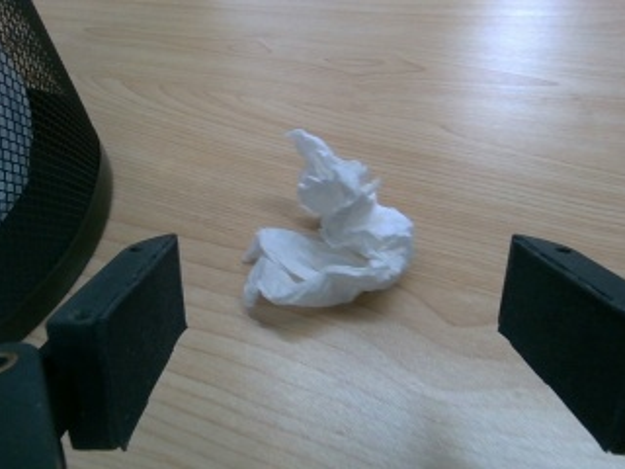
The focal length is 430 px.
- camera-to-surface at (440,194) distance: 7.6 in
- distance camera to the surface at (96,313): 2.5 in
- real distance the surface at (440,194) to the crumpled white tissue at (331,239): 2.7 in
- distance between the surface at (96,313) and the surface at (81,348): 0.2 in
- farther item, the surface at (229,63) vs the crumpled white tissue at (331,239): The surface at (229,63)
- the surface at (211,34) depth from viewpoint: 11.7 in
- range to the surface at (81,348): 2.5 in
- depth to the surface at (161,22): 12.4 in
